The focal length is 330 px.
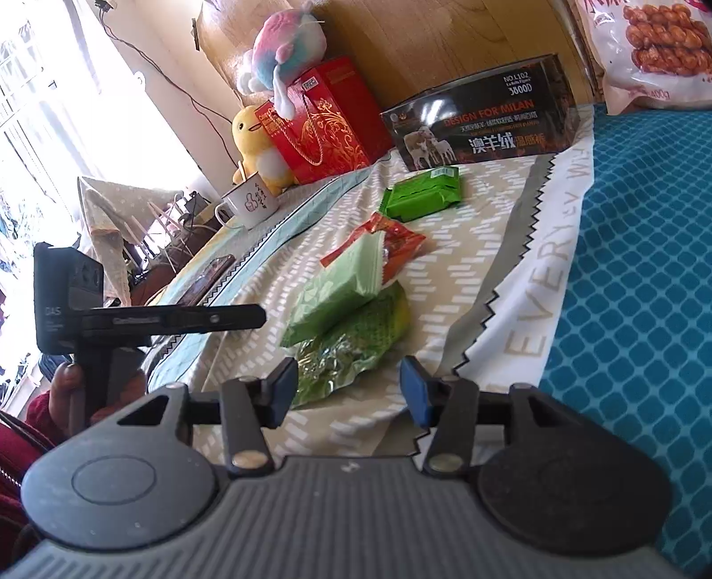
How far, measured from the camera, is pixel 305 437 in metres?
0.155

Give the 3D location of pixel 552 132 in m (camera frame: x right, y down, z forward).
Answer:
(0.181, -0.135, 0.228)

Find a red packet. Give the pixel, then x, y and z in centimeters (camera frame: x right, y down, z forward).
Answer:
(395,243), at (3.6, -3.1, 24.2)

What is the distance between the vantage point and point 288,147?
607 mm

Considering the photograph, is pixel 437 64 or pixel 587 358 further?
pixel 437 64

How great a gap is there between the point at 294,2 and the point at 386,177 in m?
0.415

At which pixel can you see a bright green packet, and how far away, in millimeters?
(422, 192), 268 millimeters

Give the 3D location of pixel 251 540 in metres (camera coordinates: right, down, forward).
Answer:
(-0.014, 0.038, 0.037)

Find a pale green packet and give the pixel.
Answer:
[337, 294]

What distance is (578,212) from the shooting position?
5.85 inches

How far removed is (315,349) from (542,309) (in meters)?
0.114

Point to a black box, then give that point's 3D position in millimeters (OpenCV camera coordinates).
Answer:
(484, 128), at (132, -151, 273)

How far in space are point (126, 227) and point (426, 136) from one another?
86.2cm

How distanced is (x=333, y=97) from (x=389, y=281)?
0.385m

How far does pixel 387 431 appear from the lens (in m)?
0.138

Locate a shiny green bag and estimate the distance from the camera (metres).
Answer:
(352, 352), 0.162 metres

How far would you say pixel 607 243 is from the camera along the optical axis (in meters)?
0.134

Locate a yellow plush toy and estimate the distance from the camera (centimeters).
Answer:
[259, 143], 62.7 centimeters

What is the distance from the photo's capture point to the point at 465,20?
1.087 ft

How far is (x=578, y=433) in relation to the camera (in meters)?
0.056

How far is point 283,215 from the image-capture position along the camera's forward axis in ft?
1.806

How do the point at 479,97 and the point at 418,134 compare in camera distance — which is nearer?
the point at 479,97

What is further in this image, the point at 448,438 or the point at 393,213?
the point at 393,213
